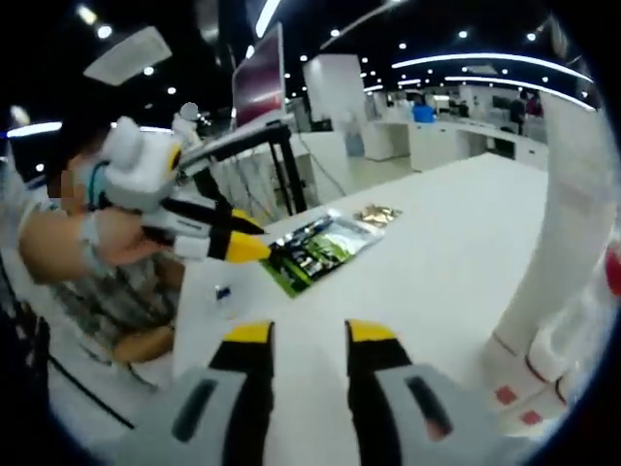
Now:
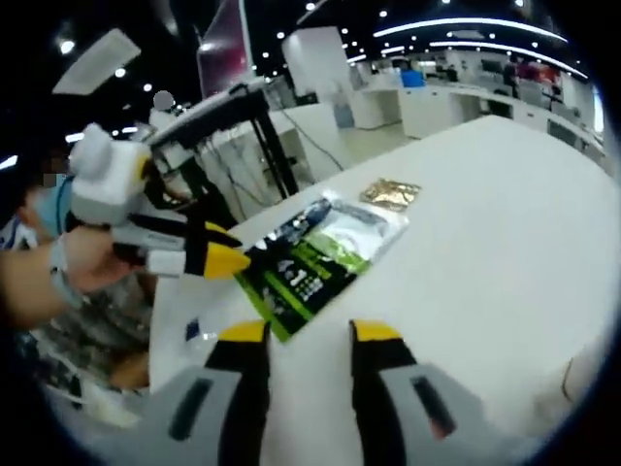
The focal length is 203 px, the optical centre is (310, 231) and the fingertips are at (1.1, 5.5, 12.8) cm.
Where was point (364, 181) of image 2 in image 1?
[360, 204]
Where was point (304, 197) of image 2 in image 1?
[311, 214]
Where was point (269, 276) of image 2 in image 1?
[286, 261]
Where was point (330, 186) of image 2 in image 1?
[333, 207]
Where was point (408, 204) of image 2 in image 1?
[387, 222]
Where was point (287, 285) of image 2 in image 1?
[299, 267]
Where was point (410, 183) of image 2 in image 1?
[394, 209]
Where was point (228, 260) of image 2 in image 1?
[249, 248]
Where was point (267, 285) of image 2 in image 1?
[284, 266]
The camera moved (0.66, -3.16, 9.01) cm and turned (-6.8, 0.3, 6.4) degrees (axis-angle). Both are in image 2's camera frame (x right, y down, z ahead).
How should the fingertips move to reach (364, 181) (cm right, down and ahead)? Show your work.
Match in image 1: (360, 204)
Lens distortion: small
Corrected for the turn = (360, 204) rotated by (6.8, -0.3, -6.4) degrees = (355, 174)
Disparity in x = 355 - 364 = -9 px, too small to triangulate
Depth by eye ≈ 27.6 cm
Right of the camera ≈ 7.6 cm
Down from the camera ≈ -7.2 cm
Offset = (right, down, depth) - fingertips = (7.6, -7.2, 27.6) - (1.1, 5.5, 12.8) = (6.5, -12.7, 14.8) cm
Between the fingers? no
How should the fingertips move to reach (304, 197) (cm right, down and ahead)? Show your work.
Match in image 1: (311, 214)
Lens distortion: small
Corrected for the turn = (311, 214) rotated by (6.8, -0.3, -6.4) degrees = (307, 189)
Disparity in y = 189 - 197 = -8 px, too small to triangulate
Depth by eye ≈ 28.7 cm
Right of the camera = (x - centre x) × depth / focal length = (304 - 310) × 28.7 / 203 = -0.8 cm
Down from the camera = (y - centre y) × depth / focal length = (197 - 231) × 28.7 / 203 = -4.8 cm
Offset = (right, down, depth) - fingertips = (-0.8, -4.8, 28.7) - (1.1, 5.5, 12.8) = (-1.9, -10.3, 15.9) cm
Between the fingers? no
